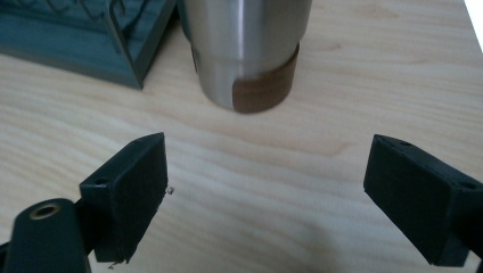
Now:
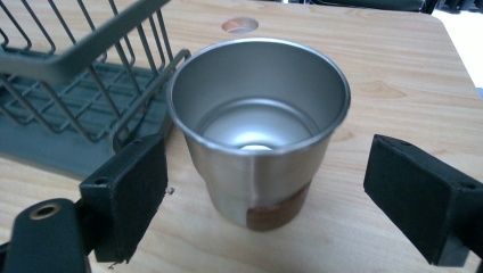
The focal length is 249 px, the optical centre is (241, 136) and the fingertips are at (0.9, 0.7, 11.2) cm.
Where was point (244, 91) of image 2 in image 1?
out of view
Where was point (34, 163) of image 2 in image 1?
[33, 58]
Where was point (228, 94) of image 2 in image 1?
out of view
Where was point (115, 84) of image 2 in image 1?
out of view
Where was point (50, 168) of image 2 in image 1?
[48, 61]
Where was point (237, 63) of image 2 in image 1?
out of view
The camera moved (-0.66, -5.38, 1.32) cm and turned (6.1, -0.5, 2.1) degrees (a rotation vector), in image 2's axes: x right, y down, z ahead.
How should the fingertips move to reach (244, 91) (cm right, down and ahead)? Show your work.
In image 1: out of view, so can't triangulate
Depth by eye: about 15.0 cm
Right of the camera = (x - centre x) * depth / focal length = (244 - 241) * 15.0 / 249 = 0.2 cm
Down from the camera = (y - centre y) * depth / focal length = (91 - 136) * 15.0 / 249 = -2.7 cm
From the fingertips = (right, down, depth) - fingertips = (0.2, -2.7, 15.0) - (0.9, 0.7, 11.2) = (-0.7, -3.4, 3.8) cm
Between the fingers? no
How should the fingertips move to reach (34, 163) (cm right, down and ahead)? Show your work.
In image 1: (33, 58)
Lens distortion: small
Corrected for the turn = (33, 58) rotated by (-6.1, 0.5, -2.1) degrees = (40, 94)
Shift in y = 94 - 163 = -69 px
Pixels from centre = 94 - 136 = -42 px
Depth = (focal length * move down - pixels from centre * move ahead) / shift = (249 * (-5.38) - (-42) * 1.32) / (-69) = (-1339.62 - (-55.44)) / (-69) = -1284.18 / (-69) = 18.6 cm
Right of the camera = (x - centre x) * depth / focal length = (34 - 241) * 18.6 / 249 = -15.5 cm
Down from the camera = (y - centre y) * depth / focal length = (163 - 136) * 18.6 / 249 = 2.0 cm
From the fingertips = (right, down, depth) - fingertips = (-15.5, 2.0, 18.6) - (0.9, 0.7, 11.2) = (-16.4, 1.3, 7.4) cm
Between the fingers? no
